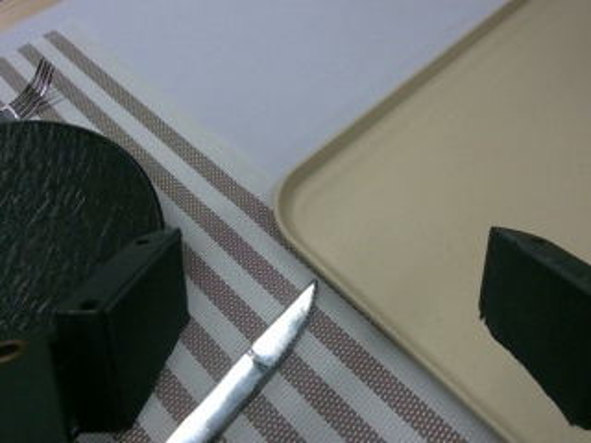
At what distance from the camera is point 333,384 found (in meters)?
0.18

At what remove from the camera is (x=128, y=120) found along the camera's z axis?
11.06 inches

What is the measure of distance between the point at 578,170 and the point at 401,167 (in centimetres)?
10.0

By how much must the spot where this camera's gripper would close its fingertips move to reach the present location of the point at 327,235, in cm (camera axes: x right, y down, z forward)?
(0.6, 0.0, 10.1)

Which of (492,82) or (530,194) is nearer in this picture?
(530,194)

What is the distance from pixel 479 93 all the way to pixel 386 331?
178 millimetres

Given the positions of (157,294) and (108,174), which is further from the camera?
(108,174)

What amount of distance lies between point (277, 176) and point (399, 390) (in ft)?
0.45

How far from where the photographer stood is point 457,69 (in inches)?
10.89

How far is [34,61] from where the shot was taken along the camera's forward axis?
0.33 meters

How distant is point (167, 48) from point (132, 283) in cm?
30.5

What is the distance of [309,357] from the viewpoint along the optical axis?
0.18 meters

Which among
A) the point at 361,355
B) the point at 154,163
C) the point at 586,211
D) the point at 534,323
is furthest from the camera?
the point at 154,163

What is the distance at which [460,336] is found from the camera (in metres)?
0.18

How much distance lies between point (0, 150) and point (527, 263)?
0.29 meters

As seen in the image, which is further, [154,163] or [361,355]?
[154,163]

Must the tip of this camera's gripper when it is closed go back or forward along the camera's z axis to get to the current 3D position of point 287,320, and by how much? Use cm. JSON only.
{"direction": "forward", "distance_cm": 7.6}

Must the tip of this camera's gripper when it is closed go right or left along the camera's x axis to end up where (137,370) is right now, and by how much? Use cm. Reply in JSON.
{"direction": "left", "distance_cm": 3.9}

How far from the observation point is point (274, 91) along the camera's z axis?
28.8cm

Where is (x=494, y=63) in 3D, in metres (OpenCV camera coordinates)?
(0.139, -0.111, 0.277)

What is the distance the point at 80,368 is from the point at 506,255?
79 millimetres

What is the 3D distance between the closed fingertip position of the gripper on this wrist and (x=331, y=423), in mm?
95

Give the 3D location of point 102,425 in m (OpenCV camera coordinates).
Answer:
(-0.032, 0.034, 0.066)

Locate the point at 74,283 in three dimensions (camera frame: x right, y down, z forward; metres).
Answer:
(-0.113, 0.032, 0.206)

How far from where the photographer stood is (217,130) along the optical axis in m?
0.27

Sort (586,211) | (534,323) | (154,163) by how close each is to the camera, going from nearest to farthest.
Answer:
(534,323) → (586,211) → (154,163)

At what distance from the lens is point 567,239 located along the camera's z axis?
203 millimetres
